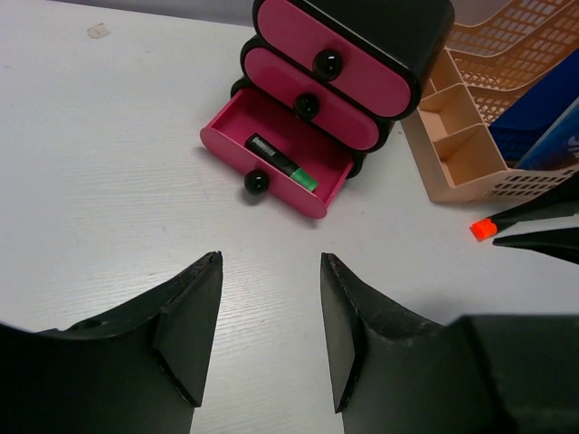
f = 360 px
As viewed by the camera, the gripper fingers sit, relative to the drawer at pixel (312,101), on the left.
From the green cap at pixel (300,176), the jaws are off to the left as seen in the photo.
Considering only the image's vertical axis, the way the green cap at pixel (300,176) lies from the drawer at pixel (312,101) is down.
